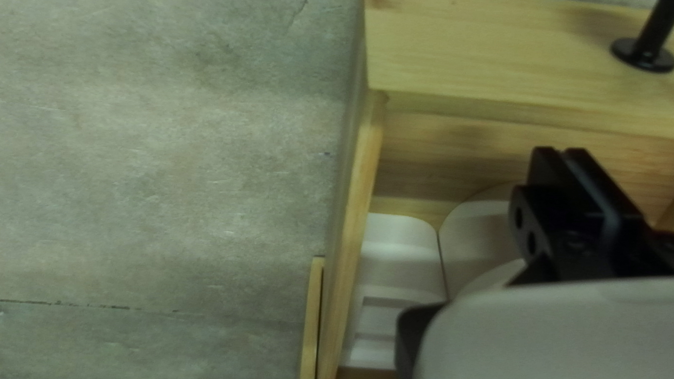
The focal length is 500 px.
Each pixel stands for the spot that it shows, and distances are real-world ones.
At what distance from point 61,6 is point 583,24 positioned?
6.83 inches

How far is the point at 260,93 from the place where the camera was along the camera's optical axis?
20.0 cm

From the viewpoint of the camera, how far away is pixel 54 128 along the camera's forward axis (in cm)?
21.7

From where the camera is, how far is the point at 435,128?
19.6 cm

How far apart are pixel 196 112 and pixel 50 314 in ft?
0.668

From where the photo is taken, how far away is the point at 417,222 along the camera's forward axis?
230mm

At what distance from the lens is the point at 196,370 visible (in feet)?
1.244

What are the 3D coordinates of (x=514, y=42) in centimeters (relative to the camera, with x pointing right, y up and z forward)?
(4.9, 4.0, 13.6)

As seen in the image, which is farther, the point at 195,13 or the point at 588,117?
the point at 195,13

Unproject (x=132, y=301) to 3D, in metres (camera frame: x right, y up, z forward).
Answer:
(-0.124, -0.068, 0.314)

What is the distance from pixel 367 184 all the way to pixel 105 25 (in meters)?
0.118

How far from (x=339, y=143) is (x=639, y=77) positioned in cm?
11.8

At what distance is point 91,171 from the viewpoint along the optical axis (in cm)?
23.5

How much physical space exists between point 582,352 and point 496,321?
0.012 m

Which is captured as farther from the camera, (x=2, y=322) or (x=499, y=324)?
(x=2, y=322)

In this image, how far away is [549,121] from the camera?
0.383 ft

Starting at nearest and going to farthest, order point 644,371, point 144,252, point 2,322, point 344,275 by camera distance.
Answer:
point 644,371 → point 344,275 → point 144,252 → point 2,322

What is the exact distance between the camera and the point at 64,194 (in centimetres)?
24.7

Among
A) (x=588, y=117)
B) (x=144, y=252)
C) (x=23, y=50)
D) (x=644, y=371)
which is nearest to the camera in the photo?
(x=644, y=371)

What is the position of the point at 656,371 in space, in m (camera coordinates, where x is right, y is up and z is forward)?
(0.042, -0.024, 0.067)

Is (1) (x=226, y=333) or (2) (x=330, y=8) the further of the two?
(1) (x=226, y=333)

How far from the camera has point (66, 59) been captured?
0.192 meters

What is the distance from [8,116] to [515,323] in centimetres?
22.0
